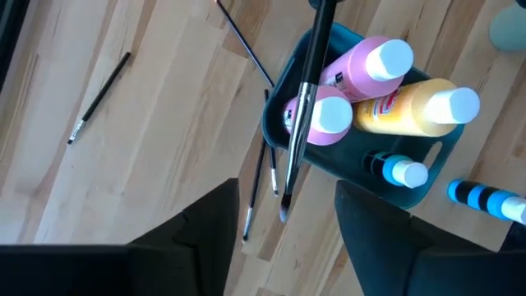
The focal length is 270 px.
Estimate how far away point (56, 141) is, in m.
0.342
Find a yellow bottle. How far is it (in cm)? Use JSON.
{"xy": [422, 111], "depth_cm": 22.0}
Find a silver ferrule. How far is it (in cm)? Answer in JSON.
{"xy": [307, 87], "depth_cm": 9.1}
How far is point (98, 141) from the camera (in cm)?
34.5
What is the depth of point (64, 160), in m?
0.345
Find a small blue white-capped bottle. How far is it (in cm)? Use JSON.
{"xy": [389, 165], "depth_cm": 29.4}
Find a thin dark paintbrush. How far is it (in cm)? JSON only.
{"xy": [79, 127], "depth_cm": 34.0}
